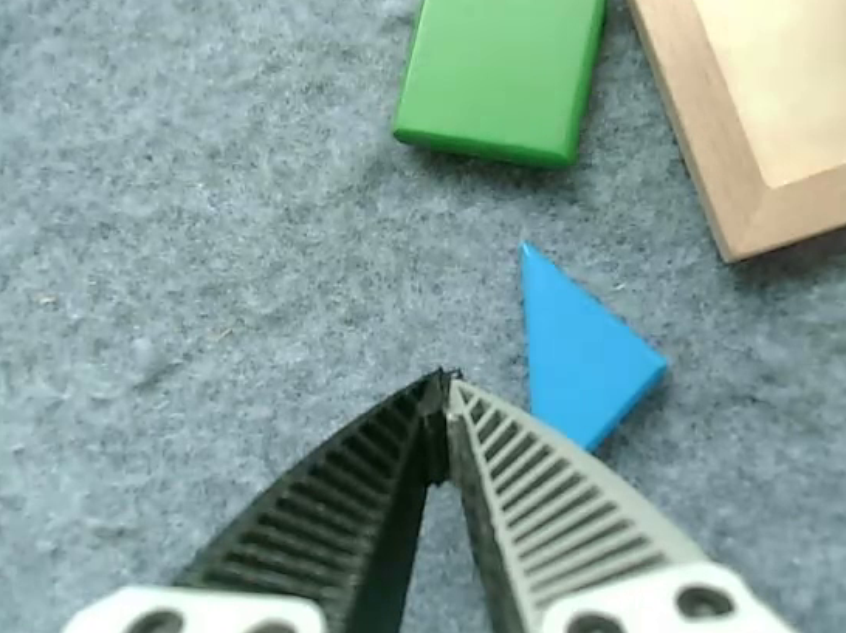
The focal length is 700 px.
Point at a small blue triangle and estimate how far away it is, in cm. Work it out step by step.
Pixel: (581, 353)
Edge pixels: (529, 384), (598, 302)
Span in the image = sqrt((598 - 529)**2 + (384 - 302)**2) = 107 px
Physical span ~ 1.9 cm
Depth = focal length * physical span / span in the image = 700 * 1.9 / 107 = 12.4 cm
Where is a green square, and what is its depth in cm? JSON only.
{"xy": [504, 61], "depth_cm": 13.2}
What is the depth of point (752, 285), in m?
0.131
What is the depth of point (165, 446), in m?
0.148
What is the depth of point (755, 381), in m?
0.130
